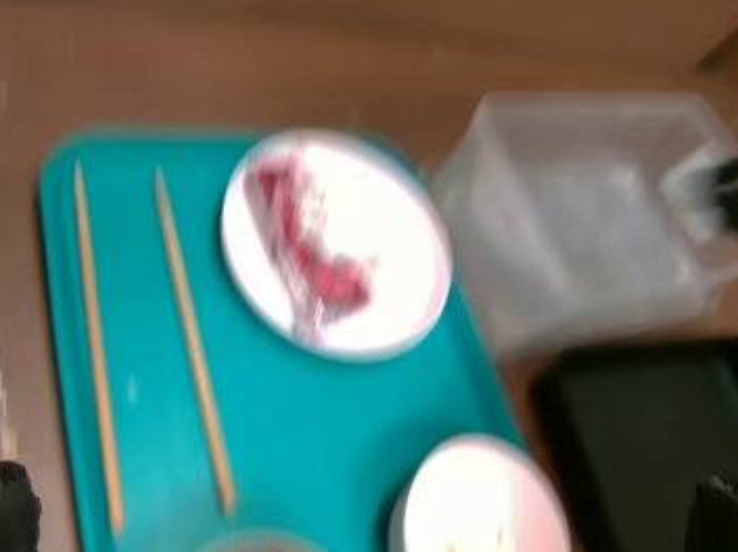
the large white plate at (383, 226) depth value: 55.6 cm
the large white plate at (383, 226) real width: 18.9 cm
